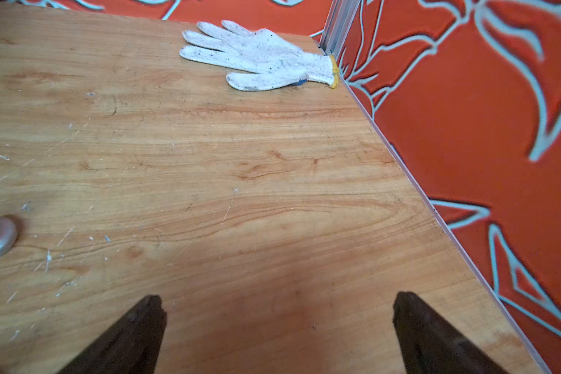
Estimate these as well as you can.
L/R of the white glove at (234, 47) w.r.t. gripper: Left.
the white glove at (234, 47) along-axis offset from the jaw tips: 32 cm.
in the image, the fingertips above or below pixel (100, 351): Above.
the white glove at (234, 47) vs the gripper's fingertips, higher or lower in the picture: Higher.
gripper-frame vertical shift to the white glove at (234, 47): 7 cm up.
